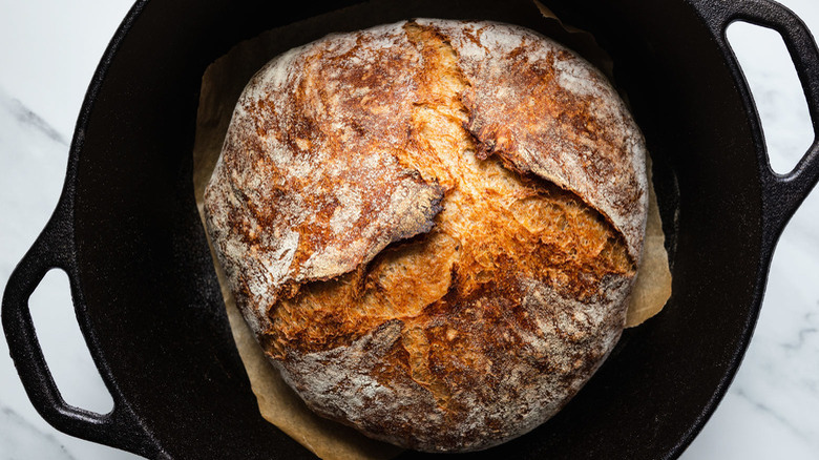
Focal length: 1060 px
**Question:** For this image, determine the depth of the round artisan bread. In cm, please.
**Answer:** 47.5 cm.

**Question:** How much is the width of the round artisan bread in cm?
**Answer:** 21.0 cm.

